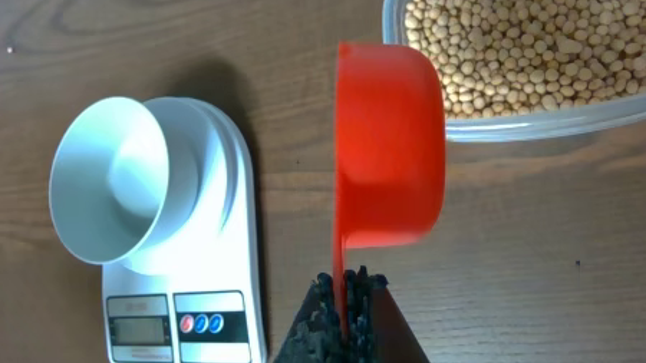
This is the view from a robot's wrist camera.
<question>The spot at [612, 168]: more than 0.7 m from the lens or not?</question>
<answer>no</answer>
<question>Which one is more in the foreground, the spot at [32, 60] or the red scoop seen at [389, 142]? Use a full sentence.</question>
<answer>Comparing the spot at [32, 60] and the red scoop seen at [389, 142], the smaller distance from the camera belongs to the red scoop seen at [389, 142].</answer>
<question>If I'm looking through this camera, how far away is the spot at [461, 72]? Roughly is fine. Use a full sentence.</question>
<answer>From where the picture was taken, the spot at [461, 72] is about 0.26 m away.</answer>
